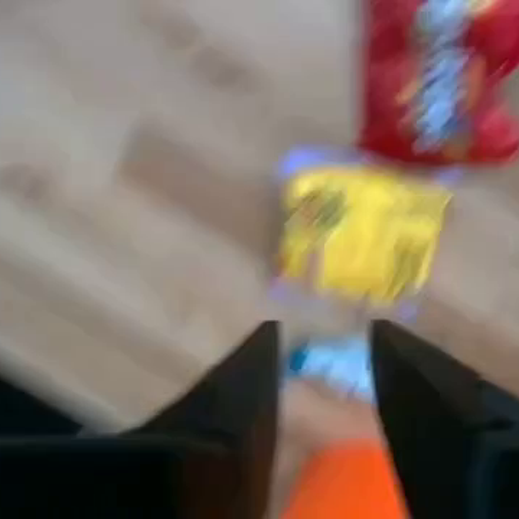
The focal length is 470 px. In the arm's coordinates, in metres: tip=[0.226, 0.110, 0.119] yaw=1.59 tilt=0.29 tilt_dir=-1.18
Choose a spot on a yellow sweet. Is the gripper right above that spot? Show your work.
Yellow sweet: at (362, 238)
Where the gripper would land: (382, 183)
Error right in the image: about -0.007 m
Error up in the image: about -0.028 m
Image right, in the arm's axes = (cos(yaw), sin(yaw)) = (cos(1.59), sin(1.59)) = (-0.019, 1.000)
Image up, in the arm's axes = (-sin(yaw), cos(yaw)) = (-1.000, -0.019)
Move = error right * image right + error up * image up = -0.007 * (-0.019, 1.000) + (-0.028) * (-1.000, -0.019) = (0.028, -0.006) m
New position = tip + move = (0.226, 0.110) + (0.028, -0.006) = (0.254, 0.104) m
Length of the move = sqrt(0.028^2 + (-0.006)^2) = 0.029 m
Lined up (within 0.02 m)? 0.029 >= 0.02, so no
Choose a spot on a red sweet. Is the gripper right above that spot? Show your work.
Red sweet: at (444, 72)
Where the gripper would land: (382, 183)
Error right in the image: about 0.020 m
Error up in the image: about 0.050 m
Image right, in the arm's axes = (cos(yaw), sin(yaw)) = (cos(1.59), sin(1.59)) = (-0.019, 1.000)
Image up, in the arm's axes = (-sin(yaw), cos(yaw)) = (-1.000, -0.019)
Move = error right * image right + error up * image up = 0.020 * (-0.019, 1.000) + 0.050 * (-1.000, -0.019) = (-0.050, 0.019) m
New position = tip + move = (0.226, 0.110) + (-0.050, 0.019) = (0.176, 0.129) m
Length of the move = sqrt((-0.050)^2 + 0.019^2) = 0.053 m
Lined up (within 0.02 m)? 0.053 >= 0.02, so no
